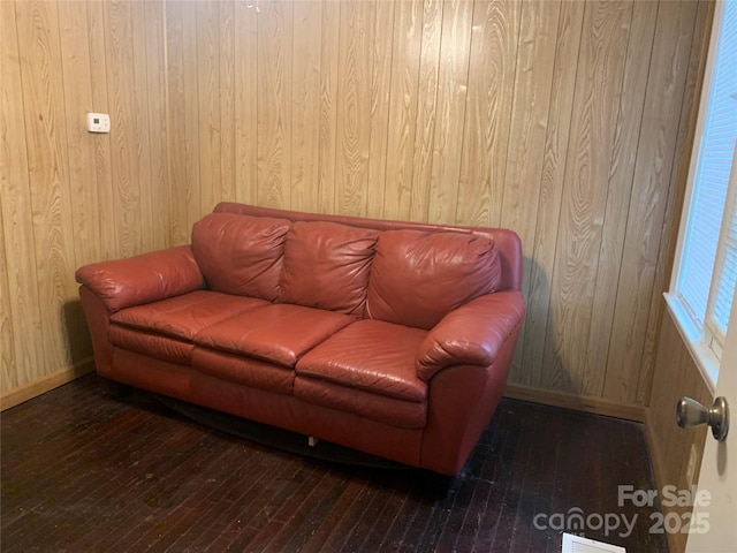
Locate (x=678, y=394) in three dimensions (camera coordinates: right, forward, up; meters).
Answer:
(1.16, 1.98, -0.44)

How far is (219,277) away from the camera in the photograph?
9.81 ft

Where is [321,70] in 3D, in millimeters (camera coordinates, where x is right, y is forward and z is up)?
(-265, 3004, 1170)

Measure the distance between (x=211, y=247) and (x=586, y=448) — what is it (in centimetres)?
218

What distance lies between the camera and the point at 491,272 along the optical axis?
245 centimetres

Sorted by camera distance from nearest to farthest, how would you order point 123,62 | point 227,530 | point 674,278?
point 227,530
point 674,278
point 123,62

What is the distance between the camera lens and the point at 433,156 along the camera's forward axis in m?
2.86

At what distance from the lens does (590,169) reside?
259 centimetres

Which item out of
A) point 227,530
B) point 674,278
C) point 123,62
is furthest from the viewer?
point 123,62

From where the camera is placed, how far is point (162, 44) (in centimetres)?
329

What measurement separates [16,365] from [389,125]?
2282 mm

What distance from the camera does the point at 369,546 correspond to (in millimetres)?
1773

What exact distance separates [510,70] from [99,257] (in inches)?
97.1

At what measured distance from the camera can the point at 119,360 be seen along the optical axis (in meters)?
2.58

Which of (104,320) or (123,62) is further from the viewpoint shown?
(123,62)

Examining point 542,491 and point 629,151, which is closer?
point 542,491

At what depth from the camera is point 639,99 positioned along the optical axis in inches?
96.9

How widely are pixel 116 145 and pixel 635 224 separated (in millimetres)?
2841

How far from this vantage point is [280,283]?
2.86 metres

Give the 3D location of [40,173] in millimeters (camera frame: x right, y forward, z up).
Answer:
(-1639, 2641, 516)

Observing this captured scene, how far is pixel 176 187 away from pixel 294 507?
2.32 m

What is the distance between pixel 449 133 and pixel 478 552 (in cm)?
198

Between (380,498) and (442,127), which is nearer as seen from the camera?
(380,498)
